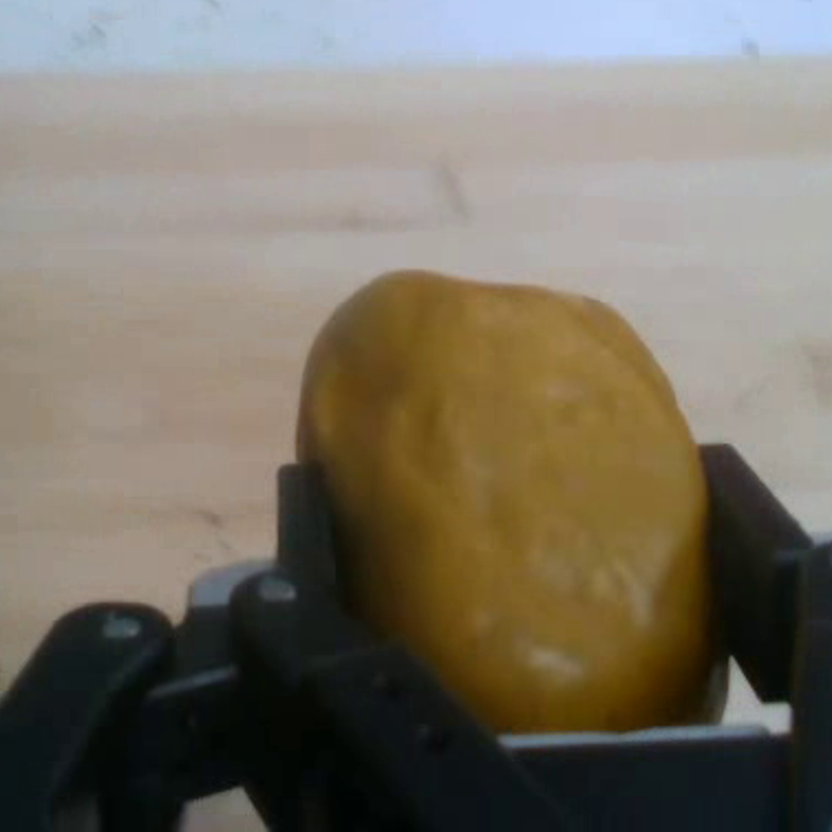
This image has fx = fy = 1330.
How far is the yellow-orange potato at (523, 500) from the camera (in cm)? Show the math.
Physical size ≈ 4.4 cm
Endpoints: (333, 505), (706, 497)
Size in the image = √((706 − 333)² + (505 − 497)²) = 373 px
Distance = focal length × physical size ÷ size in the image = 1330 × 4.4 ÷ 373 = 15.7 cm
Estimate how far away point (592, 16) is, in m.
0.461
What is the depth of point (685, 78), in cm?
43.9
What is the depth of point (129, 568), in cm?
32.2
